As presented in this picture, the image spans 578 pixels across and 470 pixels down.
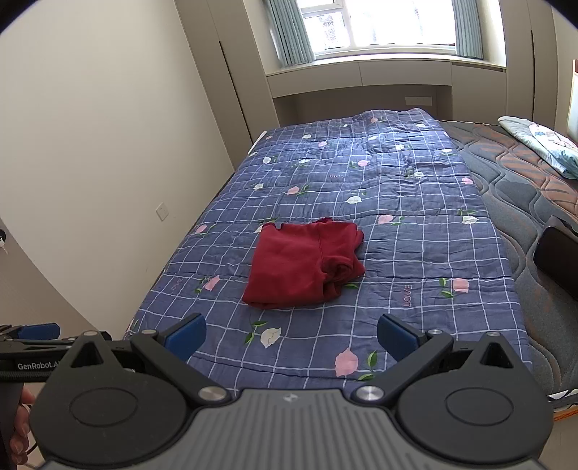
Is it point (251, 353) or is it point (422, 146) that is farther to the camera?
point (422, 146)

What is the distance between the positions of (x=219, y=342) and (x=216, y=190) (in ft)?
6.059

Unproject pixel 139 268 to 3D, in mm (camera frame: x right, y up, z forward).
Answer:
(-923, -103, 1426)

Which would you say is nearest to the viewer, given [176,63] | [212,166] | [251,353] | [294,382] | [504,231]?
[294,382]

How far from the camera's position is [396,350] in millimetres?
107

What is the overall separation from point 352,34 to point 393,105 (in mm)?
792

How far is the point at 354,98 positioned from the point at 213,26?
1.358 meters

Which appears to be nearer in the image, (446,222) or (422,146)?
(446,222)

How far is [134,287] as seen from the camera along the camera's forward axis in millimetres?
1380

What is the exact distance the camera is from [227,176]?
2.306 metres

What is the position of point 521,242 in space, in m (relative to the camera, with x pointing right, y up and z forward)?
(0.636, 0.025, 0.543)

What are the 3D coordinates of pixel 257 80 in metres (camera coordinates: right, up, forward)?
(-0.268, 1.305, 1.741)

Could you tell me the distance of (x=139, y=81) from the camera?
123.4cm

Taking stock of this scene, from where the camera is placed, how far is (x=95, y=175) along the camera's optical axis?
108.9 cm

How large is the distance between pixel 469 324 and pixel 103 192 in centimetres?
161.0

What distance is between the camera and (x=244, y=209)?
91.0cm

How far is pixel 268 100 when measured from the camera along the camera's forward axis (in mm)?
1849

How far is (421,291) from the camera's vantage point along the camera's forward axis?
0.508m

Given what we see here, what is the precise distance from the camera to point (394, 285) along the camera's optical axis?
1.772 feet

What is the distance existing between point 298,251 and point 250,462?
59.4 centimetres

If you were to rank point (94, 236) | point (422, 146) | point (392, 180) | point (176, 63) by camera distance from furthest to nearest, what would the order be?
point (176, 63)
point (94, 236)
point (422, 146)
point (392, 180)

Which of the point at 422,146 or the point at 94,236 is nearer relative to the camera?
the point at 422,146

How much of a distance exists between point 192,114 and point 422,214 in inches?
72.97
